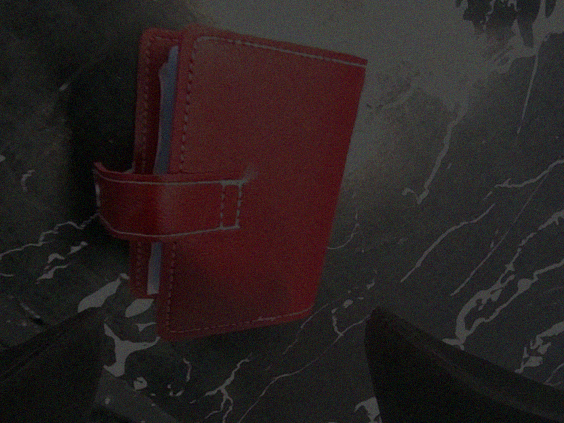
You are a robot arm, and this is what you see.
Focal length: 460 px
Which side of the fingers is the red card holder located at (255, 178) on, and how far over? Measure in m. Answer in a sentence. Laterally, the red card holder located at (255, 178) lies away from the gripper tips by 0.008 meters to the right.
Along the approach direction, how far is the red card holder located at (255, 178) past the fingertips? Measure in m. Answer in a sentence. The red card holder located at (255, 178) lies ahead of the gripper tips, along the gripper axis, by 0.040 meters.
